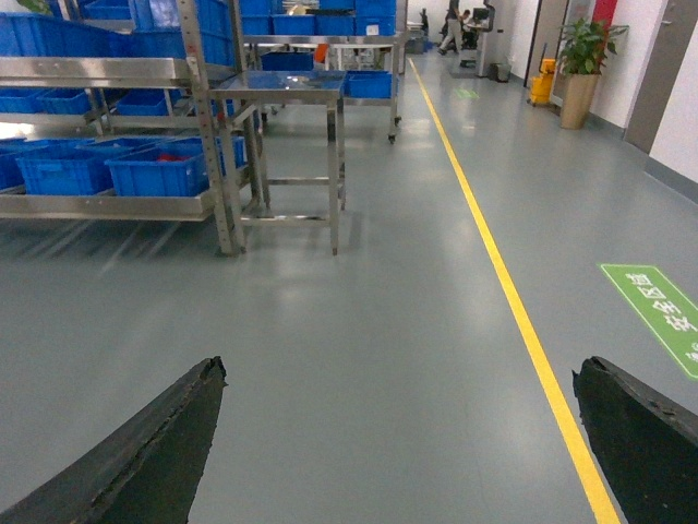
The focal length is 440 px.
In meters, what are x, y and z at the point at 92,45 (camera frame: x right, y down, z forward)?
(-1.155, -0.995, 1.912)

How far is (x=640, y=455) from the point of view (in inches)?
3.21

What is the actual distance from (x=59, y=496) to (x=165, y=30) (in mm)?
2361

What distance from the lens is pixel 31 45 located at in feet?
5.39

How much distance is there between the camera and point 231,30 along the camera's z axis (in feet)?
7.19

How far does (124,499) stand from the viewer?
0.06 metres

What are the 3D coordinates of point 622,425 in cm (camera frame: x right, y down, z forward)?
(5.2, 3.0, 8.5)

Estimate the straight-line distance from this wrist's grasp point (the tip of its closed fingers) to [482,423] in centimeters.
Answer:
131.2

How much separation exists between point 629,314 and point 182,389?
79.96 inches

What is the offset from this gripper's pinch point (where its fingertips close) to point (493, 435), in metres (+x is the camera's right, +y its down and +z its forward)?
(0.387, 0.447, 1.152)

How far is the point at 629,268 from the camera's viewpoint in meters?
2.07

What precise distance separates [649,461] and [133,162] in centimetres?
206.1

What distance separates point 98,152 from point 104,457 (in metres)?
2.62

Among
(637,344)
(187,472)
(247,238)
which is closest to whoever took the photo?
(187,472)

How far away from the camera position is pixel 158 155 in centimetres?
223.2

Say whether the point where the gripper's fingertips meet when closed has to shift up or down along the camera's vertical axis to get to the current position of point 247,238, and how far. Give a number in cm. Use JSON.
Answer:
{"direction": "up", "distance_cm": 19.9}

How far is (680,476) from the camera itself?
0.07 m

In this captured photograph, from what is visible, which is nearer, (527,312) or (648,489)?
(648,489)

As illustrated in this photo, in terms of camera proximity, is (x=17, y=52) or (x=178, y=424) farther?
(x=17, y=52)

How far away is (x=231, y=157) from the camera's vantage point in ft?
6.39

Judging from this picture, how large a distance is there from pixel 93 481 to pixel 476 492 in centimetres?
121.5

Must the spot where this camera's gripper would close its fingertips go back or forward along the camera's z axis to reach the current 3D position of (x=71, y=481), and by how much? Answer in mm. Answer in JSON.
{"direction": "back", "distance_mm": 38}

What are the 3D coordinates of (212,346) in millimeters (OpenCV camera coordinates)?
(-519, 271, 1584)

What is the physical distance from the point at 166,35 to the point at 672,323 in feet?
8.14

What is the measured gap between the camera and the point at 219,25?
213.3cm

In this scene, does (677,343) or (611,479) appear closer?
(611,479)

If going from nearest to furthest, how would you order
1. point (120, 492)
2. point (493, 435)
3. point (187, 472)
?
point (120, 492), point (187, 472), point (493, 435)
